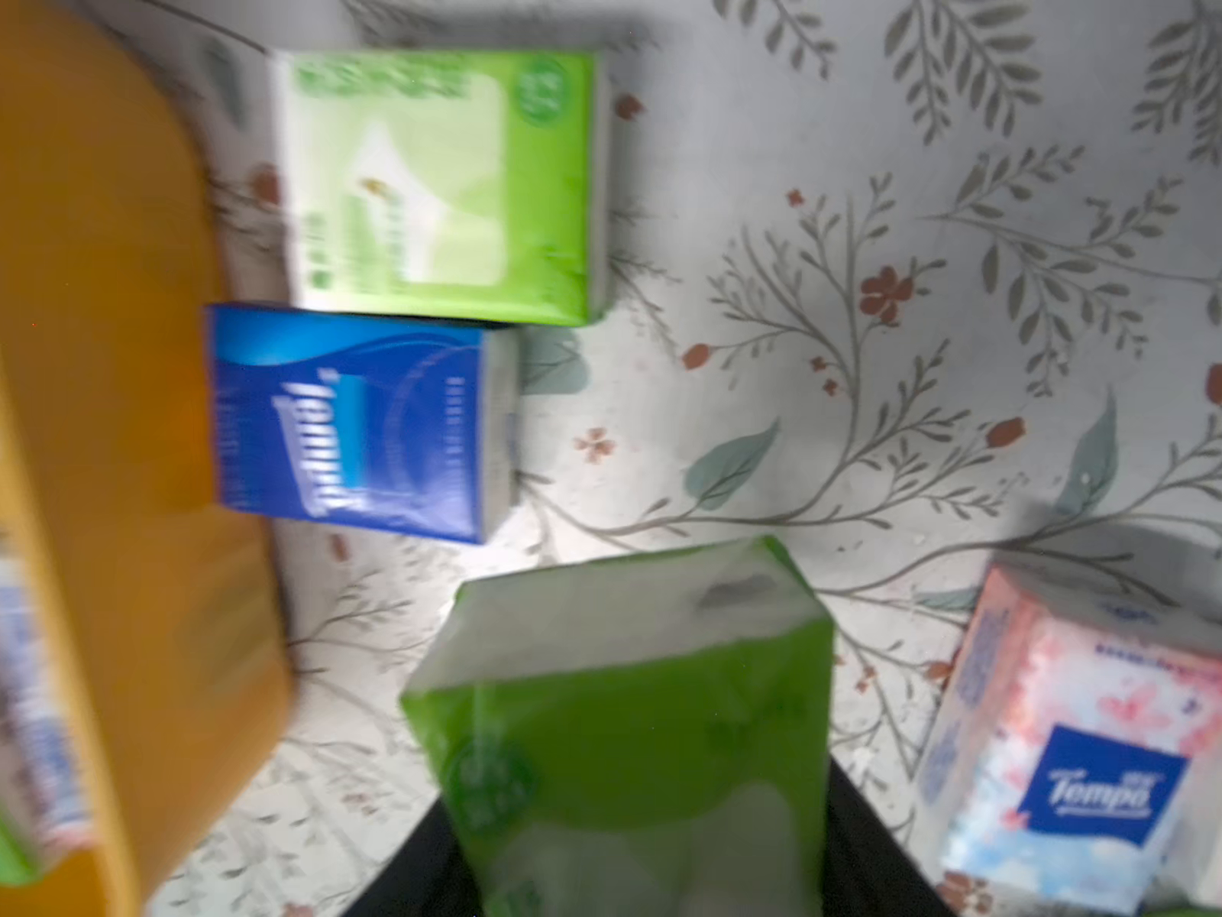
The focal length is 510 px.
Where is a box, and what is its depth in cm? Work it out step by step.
Location: (366, 412)
Endpoints: (352, 524), (368, 316)
Apparent span = √((368 − 352)² + (524 − 316)²) = 209 px
Real span ≈ 5.0 cm
Depth = focal length × real span ÷ apparent span = 510 × 5.0 ÷ 209 = 12.2 cm
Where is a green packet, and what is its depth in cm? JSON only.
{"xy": [442, 150], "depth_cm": 11.3}
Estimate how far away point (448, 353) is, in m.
0.12
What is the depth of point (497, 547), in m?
0.16
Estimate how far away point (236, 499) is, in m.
0.14
